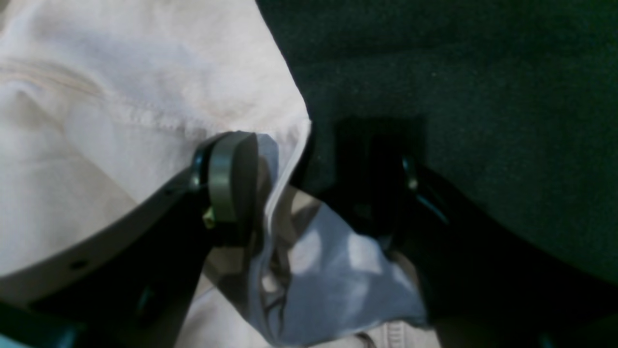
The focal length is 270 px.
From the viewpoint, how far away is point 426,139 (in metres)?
0.117

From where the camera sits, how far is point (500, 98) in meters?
0.110

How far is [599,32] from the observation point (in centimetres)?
10.0

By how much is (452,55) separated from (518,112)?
3.7 centimetres

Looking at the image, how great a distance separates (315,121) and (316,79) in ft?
0.068

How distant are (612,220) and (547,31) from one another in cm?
9.0

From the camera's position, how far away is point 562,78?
0.347 feet

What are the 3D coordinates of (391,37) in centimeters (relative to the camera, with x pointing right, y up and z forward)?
(3.3, 5.6, 10.8)

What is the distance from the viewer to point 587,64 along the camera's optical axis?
10.3 centimetres

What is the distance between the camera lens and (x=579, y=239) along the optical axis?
0.121 meters

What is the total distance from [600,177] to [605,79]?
0.042 meters

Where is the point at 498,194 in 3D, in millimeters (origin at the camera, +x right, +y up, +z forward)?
(86, -9, 119)

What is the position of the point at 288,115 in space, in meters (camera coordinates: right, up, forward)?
(-0.008, 0.024, 0.109)

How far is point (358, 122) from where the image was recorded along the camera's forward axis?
0.370ft

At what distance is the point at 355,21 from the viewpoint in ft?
0.352

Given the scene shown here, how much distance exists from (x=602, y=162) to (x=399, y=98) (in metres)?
0.092

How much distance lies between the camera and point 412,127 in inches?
4.60

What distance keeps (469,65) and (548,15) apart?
1.27 inches
